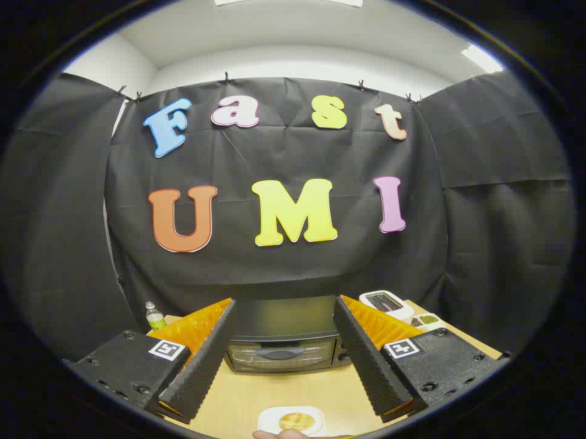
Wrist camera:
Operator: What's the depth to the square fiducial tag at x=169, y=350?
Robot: 56 millimeters
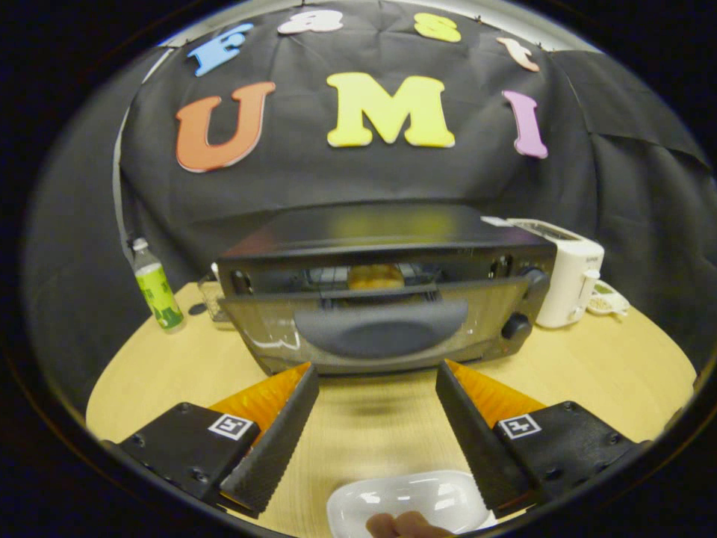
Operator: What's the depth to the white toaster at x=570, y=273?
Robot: 238 millimeters
